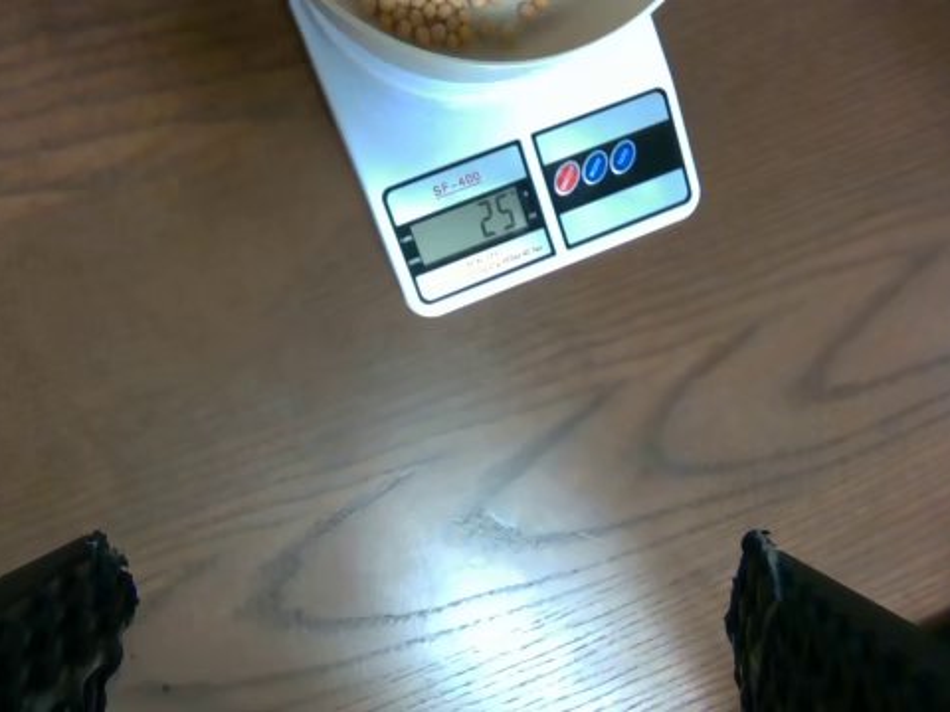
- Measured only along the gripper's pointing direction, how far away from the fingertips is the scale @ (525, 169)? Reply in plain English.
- Projected onto the approach axis, the distance from the fingertips to the scale comes to 22.8 centimetres.
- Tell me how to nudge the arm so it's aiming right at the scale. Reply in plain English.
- Relative to where the gripper currently aims, the scale lies 4.0 centimetres right and 2.0 centimetres up.
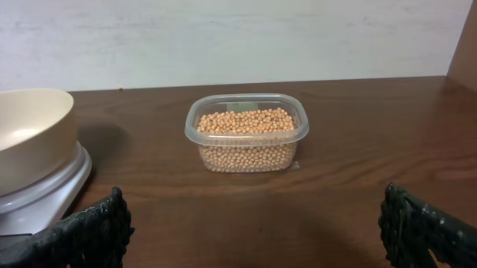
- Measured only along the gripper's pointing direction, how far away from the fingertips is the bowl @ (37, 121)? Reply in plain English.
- Projected onto the approach axis, the distance from the fingertips to the bowl @ (37, 121) comes to 24.7 centimetres.
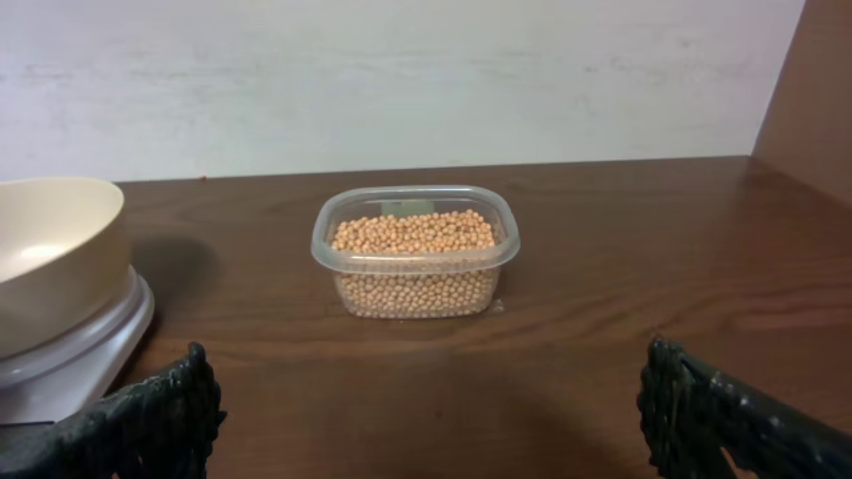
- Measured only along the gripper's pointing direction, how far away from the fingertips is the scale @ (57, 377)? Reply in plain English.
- Projected onto the approach axis, the distance from the fingertips to the scale comes to 14.0 centimetres.
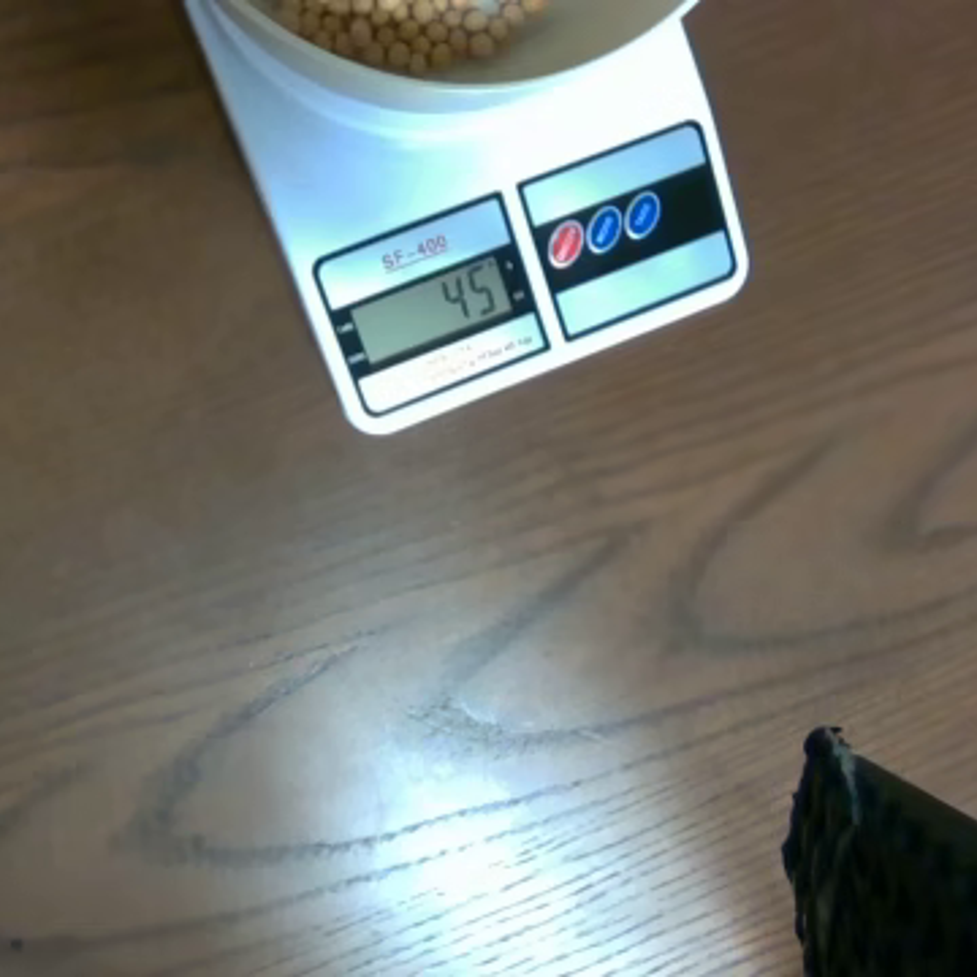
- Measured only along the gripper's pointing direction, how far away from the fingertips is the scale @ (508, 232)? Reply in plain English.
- Projected onto the approach axis, the distance from the fingertips to the scale comes to 22.8 centimetres.
